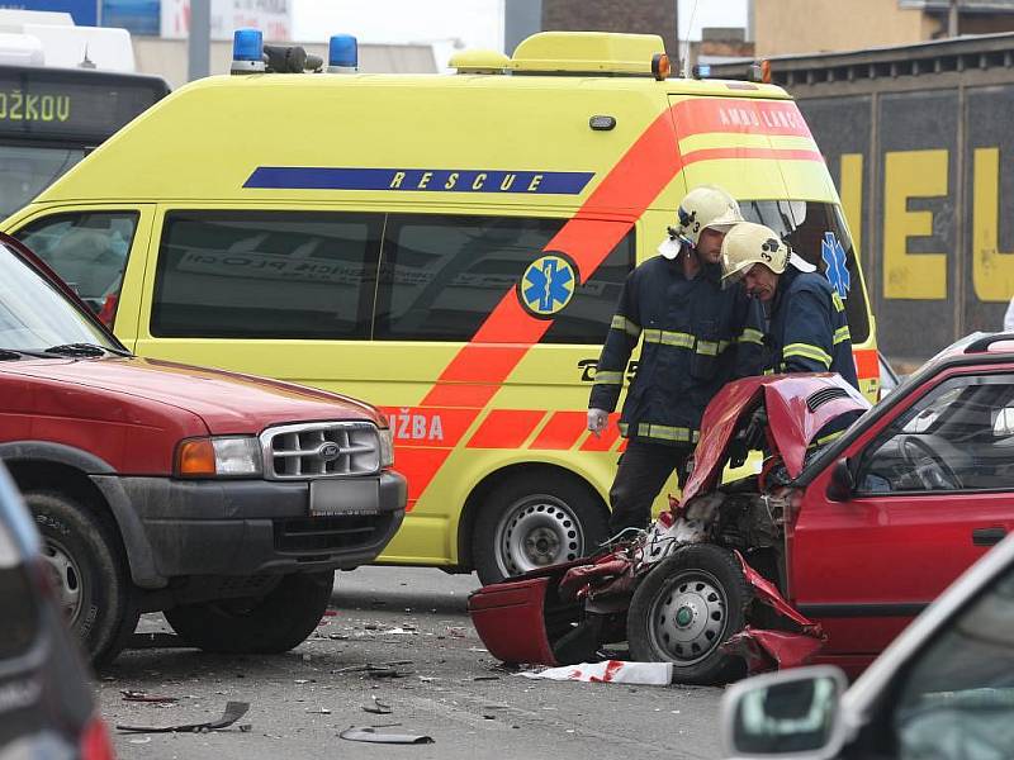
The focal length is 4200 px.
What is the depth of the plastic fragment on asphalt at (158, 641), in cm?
1754.7
